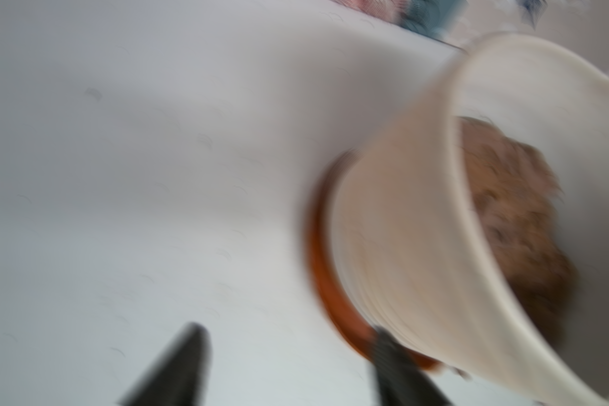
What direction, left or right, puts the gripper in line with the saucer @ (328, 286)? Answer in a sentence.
The lateral correction needed for the saucer @ (328, 286) is to the right.
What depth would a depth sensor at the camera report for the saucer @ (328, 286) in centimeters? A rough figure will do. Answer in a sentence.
Relative to the camera, the saucer @ (328, 286) sits at a depth of 24 cm.
